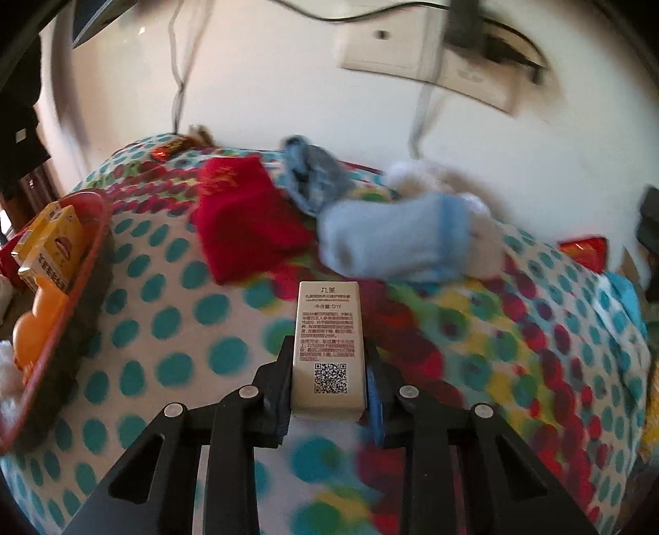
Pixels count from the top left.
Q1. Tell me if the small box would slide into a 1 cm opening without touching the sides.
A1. nope

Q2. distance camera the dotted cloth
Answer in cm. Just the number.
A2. 14.3

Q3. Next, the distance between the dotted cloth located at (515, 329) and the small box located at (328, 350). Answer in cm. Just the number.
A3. 14.1

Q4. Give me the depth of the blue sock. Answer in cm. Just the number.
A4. 13.6

